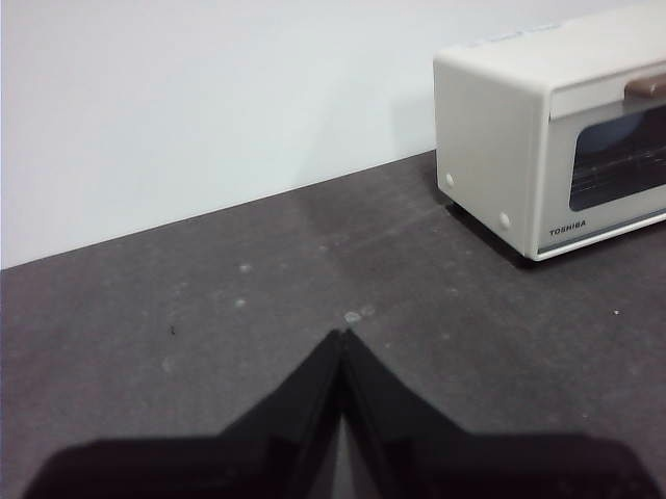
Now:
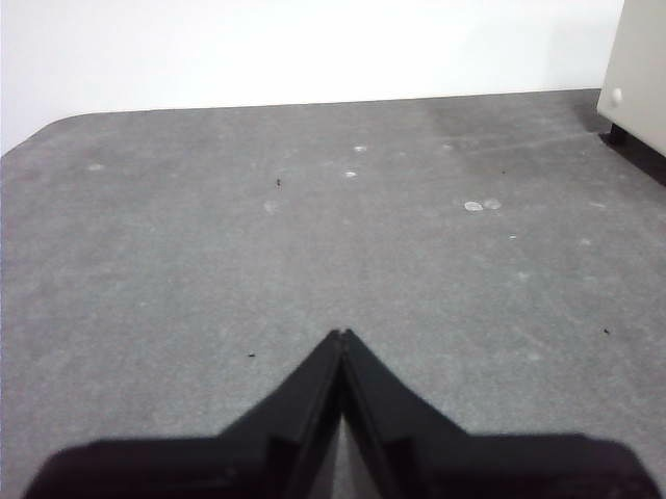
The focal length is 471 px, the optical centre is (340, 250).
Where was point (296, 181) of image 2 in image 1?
[189, 324]
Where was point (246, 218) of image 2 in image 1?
[147, 386]
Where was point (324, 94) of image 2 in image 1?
[202, 206]
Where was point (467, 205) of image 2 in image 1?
[347, 316]
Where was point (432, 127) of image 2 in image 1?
[307, 226]
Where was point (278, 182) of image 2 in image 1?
[172, 330]
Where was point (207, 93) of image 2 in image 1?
[84, 232]
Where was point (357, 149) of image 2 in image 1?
[243, 268]
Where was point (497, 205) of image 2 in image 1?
[372, 310]
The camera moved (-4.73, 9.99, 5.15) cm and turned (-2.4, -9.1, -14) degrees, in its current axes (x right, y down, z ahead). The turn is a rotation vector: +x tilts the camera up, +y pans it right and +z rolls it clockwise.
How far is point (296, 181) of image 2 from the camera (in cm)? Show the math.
Same point in image 1: (189, 324)
Lens distortion: small
Corrected for the turn = (189, 324) rotated by (2.4, 9.1, 14) degrees = (258, 273)
Disparity in y = 273 − 181 = 92 px
Pixels from centre = 273 − 250 = 23 px
Depth = (focal length × move down − pixels from centre × move ahead) ÷ disparity = (471 × 9.99 − 23 × 5.15) ÷ 92 = (4705.29 − 118.45) ÷ 92 = 4586.84 ÷ 92 = 49.9 cm
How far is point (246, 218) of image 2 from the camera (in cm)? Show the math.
Same point in image 1: (147, 386)
Lens distortion: small
Corrected for the turn = (147, 386) rotated by (2.4, 9.1, 14) degrees = (208, 320)
Disparity in y = 320 − 218 = 102 px
Pixels from centre = 320 − 250 = 70 px
Depth = (focal length × move down − pixels from centre × move ahead) ÷ disparity = (471 × 9.99 − 70 × 5.15) ÷ 102 = (4705.29 − 360.5) ÷ 102 = 4344.79 ÷ 102 = 42.6 cm
